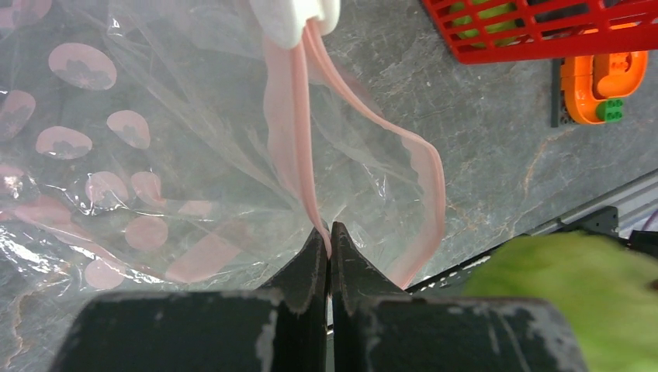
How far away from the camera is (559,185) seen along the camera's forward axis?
471 millimetres

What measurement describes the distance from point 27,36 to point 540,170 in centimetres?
55.2

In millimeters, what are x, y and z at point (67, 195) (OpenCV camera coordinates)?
(-211, 7, 263)

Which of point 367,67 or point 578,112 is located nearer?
point 367,67

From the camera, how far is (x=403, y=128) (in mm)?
363

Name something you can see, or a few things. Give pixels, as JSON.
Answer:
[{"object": "zipper", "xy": [299, 156]}]

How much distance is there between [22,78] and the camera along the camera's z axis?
0.24 m

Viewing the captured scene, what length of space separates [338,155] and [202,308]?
12.08 inches

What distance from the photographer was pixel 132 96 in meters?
0.27

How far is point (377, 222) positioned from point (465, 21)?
8.55 inches

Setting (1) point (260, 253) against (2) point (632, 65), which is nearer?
(1) point (260, 253)

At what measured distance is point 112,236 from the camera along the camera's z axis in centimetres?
27.7

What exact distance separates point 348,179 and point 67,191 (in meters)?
0.24

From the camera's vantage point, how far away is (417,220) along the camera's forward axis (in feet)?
1.17

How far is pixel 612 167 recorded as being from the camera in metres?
0.51

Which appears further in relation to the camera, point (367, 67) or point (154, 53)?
point (367, 67)

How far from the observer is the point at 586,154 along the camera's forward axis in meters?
0.48

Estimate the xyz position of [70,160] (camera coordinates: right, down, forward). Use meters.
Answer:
(-0.207, -0.021, 0.260)
